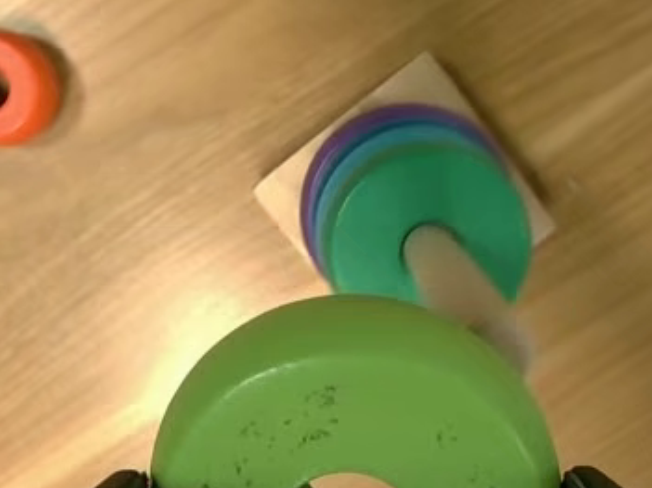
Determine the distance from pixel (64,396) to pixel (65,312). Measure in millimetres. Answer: Around 37 mm.
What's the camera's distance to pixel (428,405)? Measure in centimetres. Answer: About 8.0 cm from the camera.
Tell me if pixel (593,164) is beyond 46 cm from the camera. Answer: no
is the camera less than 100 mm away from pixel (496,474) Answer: yes
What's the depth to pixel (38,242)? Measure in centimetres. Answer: Depth: 30.2 cm.
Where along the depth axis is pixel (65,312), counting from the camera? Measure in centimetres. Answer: Maybe 30.7 cm.
